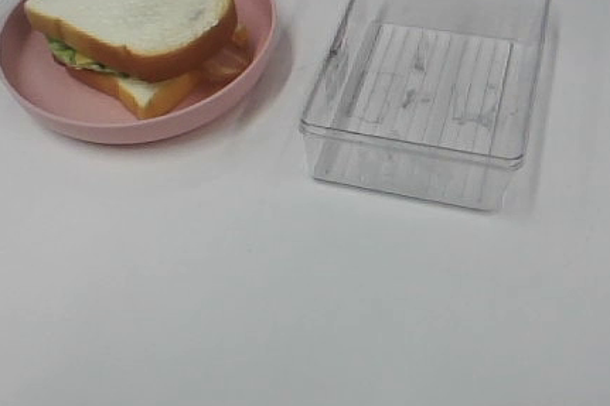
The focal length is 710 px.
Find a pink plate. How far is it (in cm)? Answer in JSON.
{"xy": [68, 108], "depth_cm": 50.1}
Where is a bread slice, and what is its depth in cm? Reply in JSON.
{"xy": [147, 30], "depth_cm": 47.4}
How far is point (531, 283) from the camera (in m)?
0.41
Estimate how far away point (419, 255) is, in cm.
42.2
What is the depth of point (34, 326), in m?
0.41
